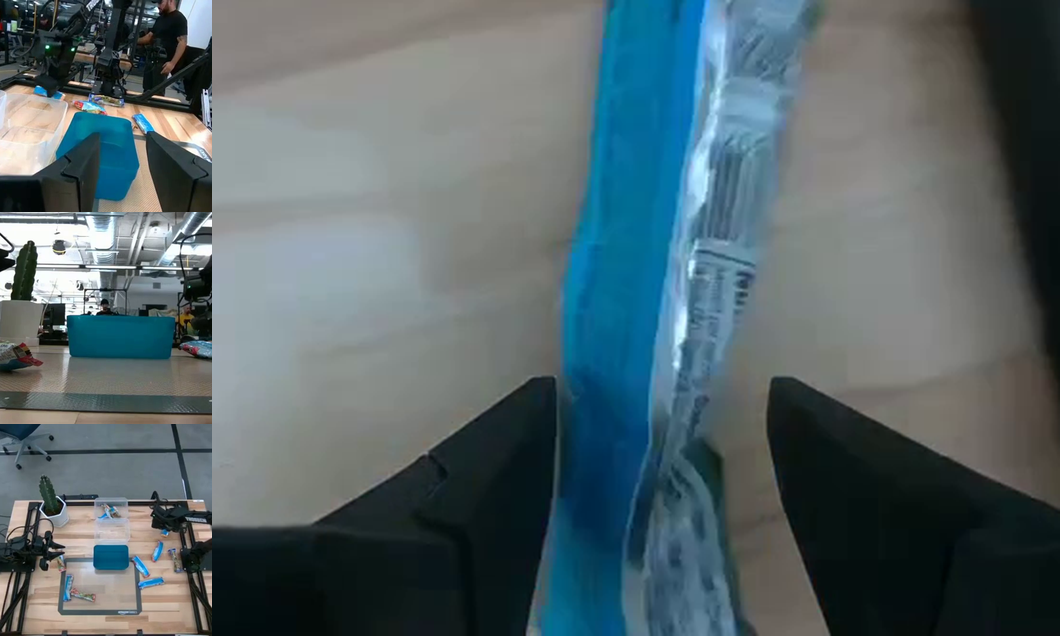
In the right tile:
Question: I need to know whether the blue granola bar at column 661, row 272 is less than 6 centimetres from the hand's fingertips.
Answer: Yes

